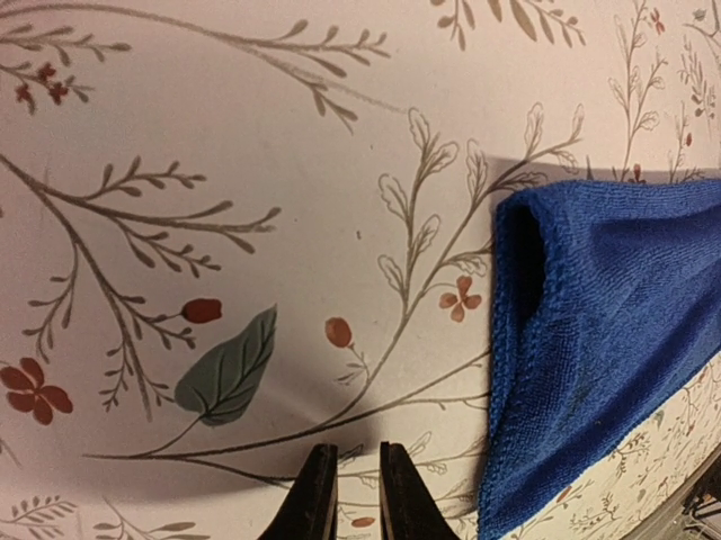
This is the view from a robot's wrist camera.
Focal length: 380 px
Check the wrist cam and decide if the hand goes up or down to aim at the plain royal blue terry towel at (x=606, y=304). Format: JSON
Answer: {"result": "up"}
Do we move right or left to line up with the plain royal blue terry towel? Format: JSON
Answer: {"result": "right"}
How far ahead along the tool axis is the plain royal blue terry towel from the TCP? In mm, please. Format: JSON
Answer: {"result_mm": 24}
